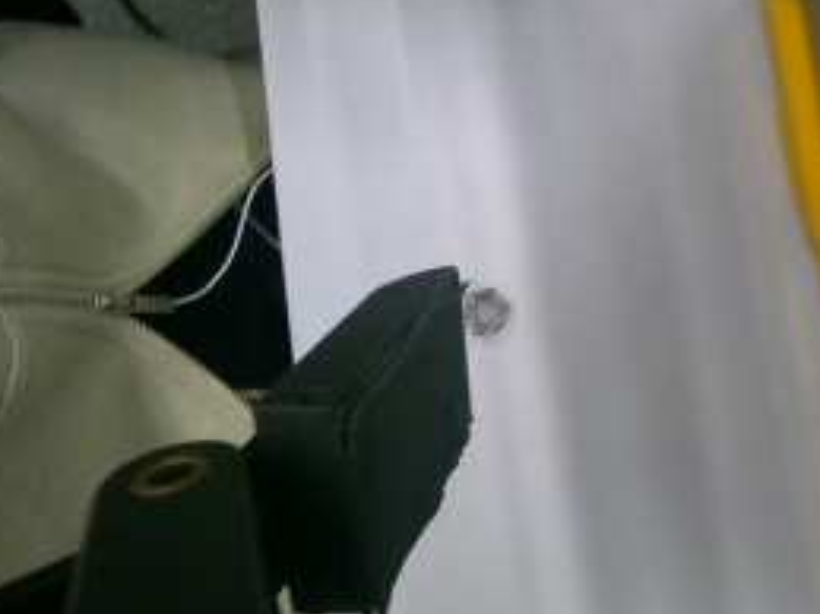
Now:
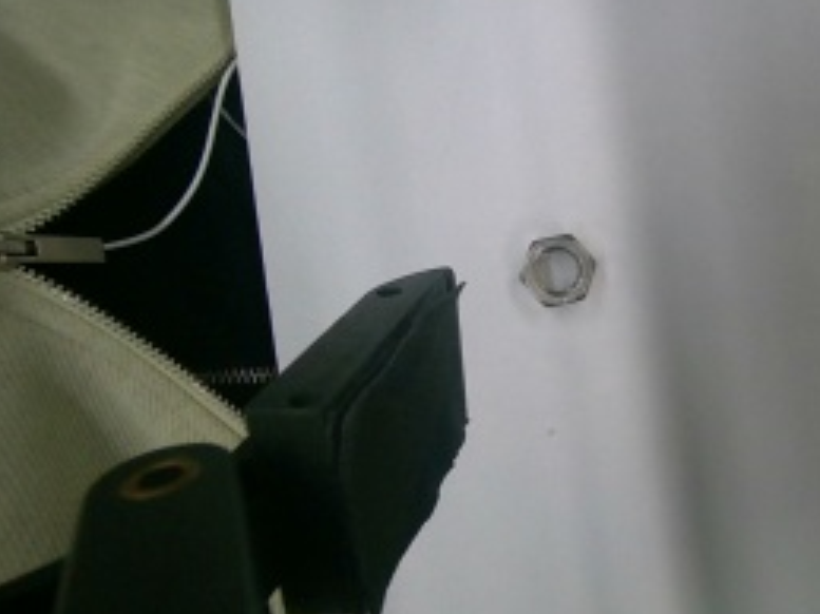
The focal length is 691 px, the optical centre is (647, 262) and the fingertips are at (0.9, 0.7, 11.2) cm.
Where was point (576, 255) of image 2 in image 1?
[495, 302]
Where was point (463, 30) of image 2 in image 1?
[425, 155]
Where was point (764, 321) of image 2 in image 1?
[624, 346]
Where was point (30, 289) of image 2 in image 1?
[130, 330]
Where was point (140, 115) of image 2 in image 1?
[194, 214]
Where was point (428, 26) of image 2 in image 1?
[402, 154]
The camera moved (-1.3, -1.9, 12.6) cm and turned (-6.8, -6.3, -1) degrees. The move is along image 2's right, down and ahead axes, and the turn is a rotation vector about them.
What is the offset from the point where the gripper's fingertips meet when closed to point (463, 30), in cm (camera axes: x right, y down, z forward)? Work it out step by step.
In image 1: (425, 155)
Lens distortion: small
Without the rotation = (425, 155) rotated by (6.8, 6.3, 1) degrees = (504, 70)
Disparity in x = 504 - 463 = 41 px
Pixels from centre = 504 - 647 = -143 px
Depth = (focal length × move right - pixels from centre × move ahead) / disparity = (691 × (-1.3) - (-143) × 12.6) / 41 = (-898.3 - (-1801.8)) / 41 = 903.5 / 41 = 22.0 cm
Right of the camera = (x - centre x) × depth / focal length = (463 - 647) × 22.0 / 691 = -5.9 cm
Down from the camera = (y - centre y) × depth / focal length = (30 - 262) × 22.0 / 691 = -7.4 cm
From the fingertips = (right, down, depth) - fingertips = (-5.9, -7.4, 22.0) - (0.9, 0.7, 11.2) = (-6.8, -8.1, 10.8) cm
If I closed now, would that point be between the fingertips? no
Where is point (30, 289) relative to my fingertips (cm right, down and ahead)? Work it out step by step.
In image 1: (130, 330)
Lens distortion: small
Without the rotation = (130, 330) rotated by (6.8, 6.3, 1) degrees = (241, 238)
Disparity in x = 241 - 30 = 211 px
Pixels from centre = 241 - 647 = -406 px
Depth = (focal length × move right - pixels from centre × move ahead) / disparity = (691 × (-1.3) - (-406) × 12.6) / 211 = (-898.3 - (-5115.6)) / 211 = 4217.3 / 211 = 20.0 cm
Right of the camera ≈ -18.1 cm
Down from the camera ≈ 0.8 cm
From the fingertips = (right, down, depth) - fingertips = (-18.1, 0.8, 20.0) - (0.9, 0.7, 11.2) = (-19.0, 0.1, 8.8) cm
If I closed now, would that point be between the fingertips? no
